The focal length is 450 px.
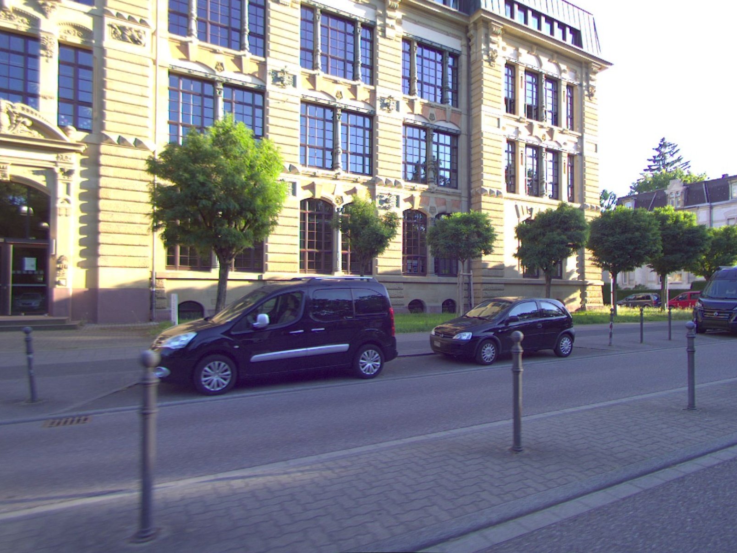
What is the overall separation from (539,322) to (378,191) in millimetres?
14665

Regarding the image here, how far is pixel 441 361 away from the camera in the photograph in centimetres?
970

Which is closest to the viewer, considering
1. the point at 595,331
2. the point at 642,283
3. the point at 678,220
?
the point at 595,331

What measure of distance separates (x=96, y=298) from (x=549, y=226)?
761 inches

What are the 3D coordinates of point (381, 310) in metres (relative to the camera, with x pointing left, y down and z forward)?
(-0.25, 0.62, 8.59)

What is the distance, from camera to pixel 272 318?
25.2 ft

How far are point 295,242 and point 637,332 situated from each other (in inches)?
568

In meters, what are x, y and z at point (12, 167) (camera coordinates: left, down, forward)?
(12.31, -3.63, 16.46)

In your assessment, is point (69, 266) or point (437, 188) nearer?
point (69, 266)

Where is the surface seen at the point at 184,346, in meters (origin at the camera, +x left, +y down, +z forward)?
(2.79, 1.02, 7.07)

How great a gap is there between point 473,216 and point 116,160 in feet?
45.9

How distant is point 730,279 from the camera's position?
1847 centimetres

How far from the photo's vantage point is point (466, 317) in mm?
10240

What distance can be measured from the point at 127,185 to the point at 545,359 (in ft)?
53.1

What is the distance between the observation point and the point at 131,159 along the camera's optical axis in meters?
18.0

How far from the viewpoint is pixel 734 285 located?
18.6 meters

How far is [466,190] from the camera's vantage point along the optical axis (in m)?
26.1

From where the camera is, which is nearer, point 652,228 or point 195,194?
point 195,194

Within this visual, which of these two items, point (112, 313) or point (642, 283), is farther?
point (642, 283)

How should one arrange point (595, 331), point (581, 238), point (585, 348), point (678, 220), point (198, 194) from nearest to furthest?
point (585, 348) → point (198, 194) → point (595, 331) → point (581, 238) → point (678, 220)

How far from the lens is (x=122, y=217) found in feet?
58.4

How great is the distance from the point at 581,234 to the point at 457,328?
43.7 ft

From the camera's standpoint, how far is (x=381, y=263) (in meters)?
23.5
